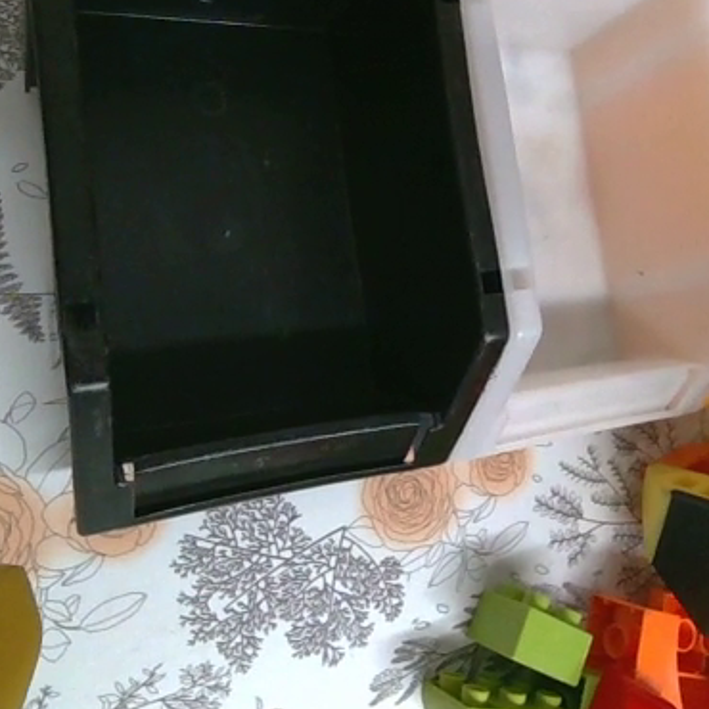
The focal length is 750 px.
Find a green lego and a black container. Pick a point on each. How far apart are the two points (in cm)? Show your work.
Green lego: at (518, 621), depth ~ 26.6 cm
Black container: at (284, 320), depth ~ 26.9 cm
Gap in the image plane ~ 13.6 cm
Depth gap = 26.9 - 26.6 = 0.3 cm
Total distance = sqrt(gap in the image plane**2 + depth gap**2) = sqrt(13.6**2 + 0.3**2) = 13.6 cm
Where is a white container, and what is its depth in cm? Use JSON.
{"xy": [623, 186], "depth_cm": 32.4}
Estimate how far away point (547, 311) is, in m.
0.322
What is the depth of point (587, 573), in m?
0.315
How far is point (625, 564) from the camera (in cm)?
32.4
